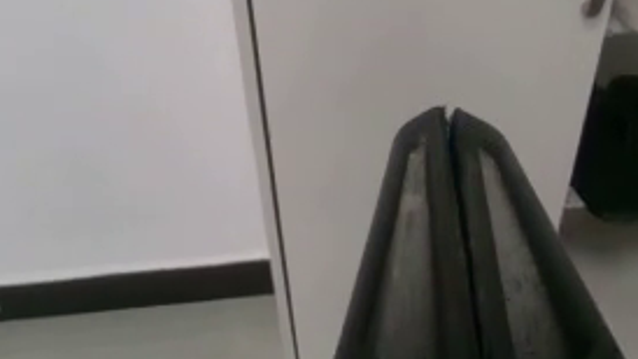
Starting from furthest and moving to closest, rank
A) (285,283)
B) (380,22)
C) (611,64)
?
1. (611,64)
2. (285,283)
3. (380,22)

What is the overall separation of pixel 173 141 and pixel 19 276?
1.005ft

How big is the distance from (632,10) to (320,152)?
26.6cm

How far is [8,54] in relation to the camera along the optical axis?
805 millimetres

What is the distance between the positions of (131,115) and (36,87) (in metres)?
0.100

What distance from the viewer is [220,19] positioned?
0.786m

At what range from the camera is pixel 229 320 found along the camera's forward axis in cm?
105.6

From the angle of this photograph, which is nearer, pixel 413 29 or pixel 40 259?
pixel 413 29

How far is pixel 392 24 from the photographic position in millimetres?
480

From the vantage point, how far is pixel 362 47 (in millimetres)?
488

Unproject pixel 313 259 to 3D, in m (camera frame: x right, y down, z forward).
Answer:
(-0.003, 0.065, 0.623)

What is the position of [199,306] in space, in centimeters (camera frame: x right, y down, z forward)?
(-16.2, 17.4, 107.3)

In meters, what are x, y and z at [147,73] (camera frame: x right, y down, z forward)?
(-0.180, -0.113, 0.831)

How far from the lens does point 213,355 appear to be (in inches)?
40.29

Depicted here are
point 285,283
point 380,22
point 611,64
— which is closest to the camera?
point 380,22

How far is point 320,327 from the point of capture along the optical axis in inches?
27.15

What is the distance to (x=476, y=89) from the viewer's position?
20.63 inches

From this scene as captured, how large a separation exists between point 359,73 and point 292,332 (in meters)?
0.285

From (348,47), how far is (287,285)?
9.10 inches

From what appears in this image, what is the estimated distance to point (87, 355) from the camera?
1.034 metres

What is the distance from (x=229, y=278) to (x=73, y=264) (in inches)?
7.90

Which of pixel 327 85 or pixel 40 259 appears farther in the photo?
pixel 40 259
